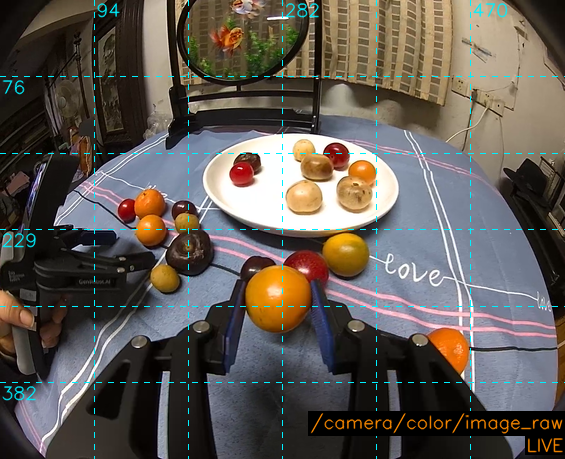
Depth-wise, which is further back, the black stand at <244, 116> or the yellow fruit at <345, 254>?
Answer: black stand
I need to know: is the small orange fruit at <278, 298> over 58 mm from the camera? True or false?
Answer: true
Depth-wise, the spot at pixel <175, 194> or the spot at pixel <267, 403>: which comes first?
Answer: spot at pixel <267, 403>
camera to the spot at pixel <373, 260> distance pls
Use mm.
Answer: 197
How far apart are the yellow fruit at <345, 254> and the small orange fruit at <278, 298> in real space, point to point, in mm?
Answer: 91
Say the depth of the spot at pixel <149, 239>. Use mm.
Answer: 206
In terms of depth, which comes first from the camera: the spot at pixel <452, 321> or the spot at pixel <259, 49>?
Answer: spot at pixel <452, 321>
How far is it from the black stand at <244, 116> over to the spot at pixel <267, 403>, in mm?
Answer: 503
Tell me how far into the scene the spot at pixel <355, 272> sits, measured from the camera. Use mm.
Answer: 176
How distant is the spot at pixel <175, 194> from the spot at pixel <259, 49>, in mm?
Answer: 334
